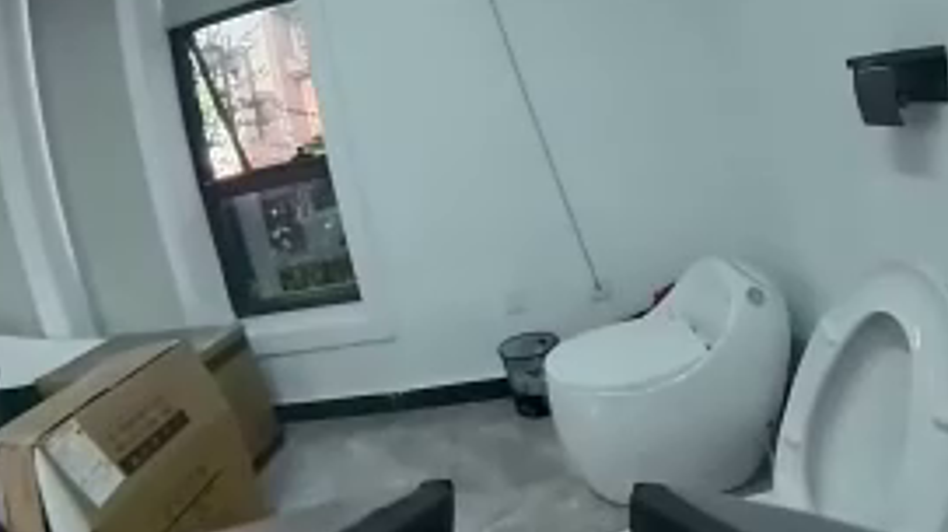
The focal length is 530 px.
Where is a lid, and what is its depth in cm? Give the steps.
Position in the image: (641, 351)
Edge pixels: (551, 378), (696, 337)
Size in the image = √((696 - 551)² + (378 - 337)²) = 151 px
True size ≈ 40.7 cm
Depth = focal length · true size / size in the image = 530 · 40.7 / 151 = 142.9 cm
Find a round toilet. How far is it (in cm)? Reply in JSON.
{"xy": [897, 439], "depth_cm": 56.8}
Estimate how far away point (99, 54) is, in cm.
208.1
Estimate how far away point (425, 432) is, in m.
2.03
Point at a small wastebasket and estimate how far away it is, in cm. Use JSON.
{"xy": [522, 351], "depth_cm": 202.1}
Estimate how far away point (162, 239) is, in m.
2.12
